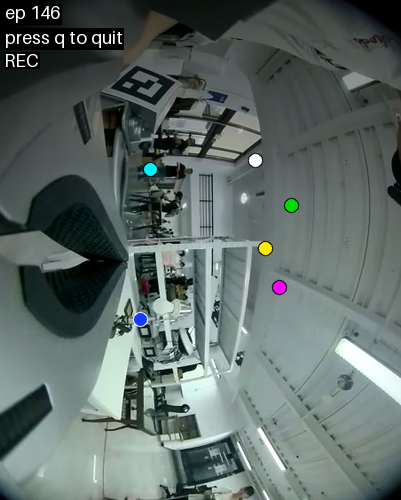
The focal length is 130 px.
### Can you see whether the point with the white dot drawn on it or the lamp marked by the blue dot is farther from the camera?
The point with the white dot drawn on it

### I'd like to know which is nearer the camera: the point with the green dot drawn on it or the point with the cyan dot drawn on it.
The point with the green dot drawn on it

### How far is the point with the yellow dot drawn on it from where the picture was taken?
2.12 m

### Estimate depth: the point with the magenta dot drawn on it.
2.05 m

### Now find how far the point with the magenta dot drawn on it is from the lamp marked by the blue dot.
2.26 m

